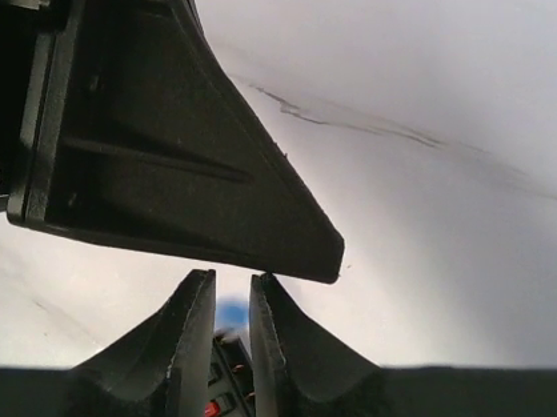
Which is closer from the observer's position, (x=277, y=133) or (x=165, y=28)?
(x=165, y=28)

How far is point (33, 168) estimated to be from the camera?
12.2cm

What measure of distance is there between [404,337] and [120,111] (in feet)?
0.59

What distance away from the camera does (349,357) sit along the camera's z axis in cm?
8.6

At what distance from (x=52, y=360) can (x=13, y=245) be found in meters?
0.09

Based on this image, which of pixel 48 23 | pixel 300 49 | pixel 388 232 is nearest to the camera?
pixel 48 23

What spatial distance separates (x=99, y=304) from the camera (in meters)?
0.30

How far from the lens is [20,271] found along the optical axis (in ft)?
1.06

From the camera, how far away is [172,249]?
0.14m

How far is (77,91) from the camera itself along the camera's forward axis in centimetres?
12.4

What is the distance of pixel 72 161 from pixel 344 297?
0.566 ft

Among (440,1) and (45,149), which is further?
(440,1)

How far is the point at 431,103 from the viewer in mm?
296

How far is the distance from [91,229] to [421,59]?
23.9cm

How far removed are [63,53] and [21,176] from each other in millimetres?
31

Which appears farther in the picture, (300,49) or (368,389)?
(300,49)

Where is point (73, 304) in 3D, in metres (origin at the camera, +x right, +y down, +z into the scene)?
(-0.123, 0.058, 0.305)

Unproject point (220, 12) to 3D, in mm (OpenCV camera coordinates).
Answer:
(-40, -135, 362)

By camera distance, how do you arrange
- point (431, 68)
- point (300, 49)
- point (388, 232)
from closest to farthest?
point (388, 232), point (431, 68), point (300, 49)

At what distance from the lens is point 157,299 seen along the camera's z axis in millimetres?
292

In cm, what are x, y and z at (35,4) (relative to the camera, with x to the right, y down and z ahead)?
(-5.4, -4.5, 11.3)

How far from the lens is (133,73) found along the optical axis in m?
0.13

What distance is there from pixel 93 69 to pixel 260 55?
8.78 inches
